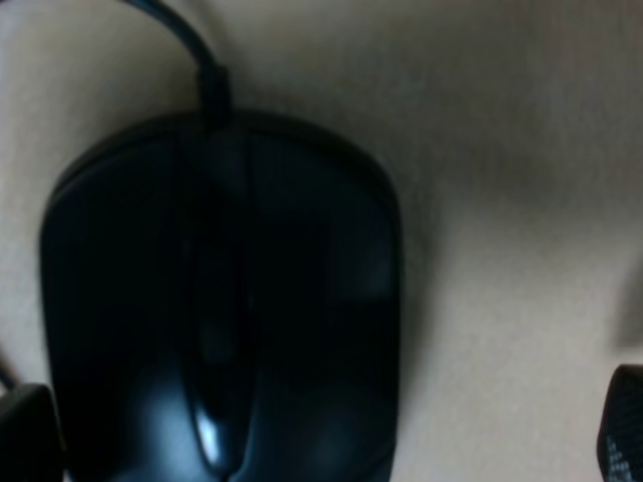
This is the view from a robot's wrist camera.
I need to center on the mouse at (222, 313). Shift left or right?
In the photo, the mouse at (222, 313) is found to the left of the gripper.
